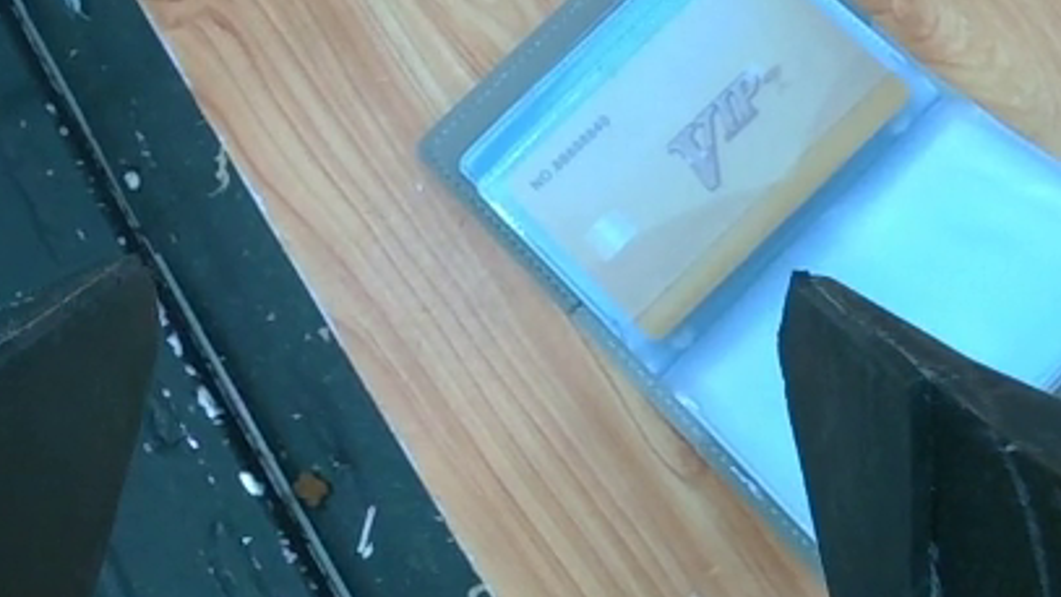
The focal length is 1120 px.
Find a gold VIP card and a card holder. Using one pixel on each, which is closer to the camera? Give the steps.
Gold VIP card: at (705, 136), depth ≈ 26.8 cm
Card holder: at (1010, 220), depth ≈ 24.1 cm
Depths: 24.1 < 26.8
Closer: card holder
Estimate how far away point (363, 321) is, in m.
0.282
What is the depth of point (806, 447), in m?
0.135
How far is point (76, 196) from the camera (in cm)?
30.5
